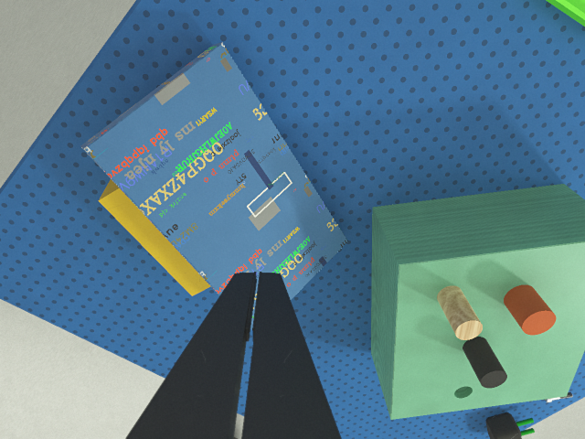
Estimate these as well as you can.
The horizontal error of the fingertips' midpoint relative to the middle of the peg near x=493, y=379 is 18.3 cm.
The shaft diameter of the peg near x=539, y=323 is 1.9 cm.
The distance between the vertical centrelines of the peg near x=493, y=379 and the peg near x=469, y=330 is 5.3 cm.
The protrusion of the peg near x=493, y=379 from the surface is 2.6 cm.
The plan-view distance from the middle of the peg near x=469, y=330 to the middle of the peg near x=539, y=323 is 4.5 cm.
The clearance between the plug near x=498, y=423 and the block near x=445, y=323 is 11.0 cm.
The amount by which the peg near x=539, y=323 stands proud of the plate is 2.2 cm.
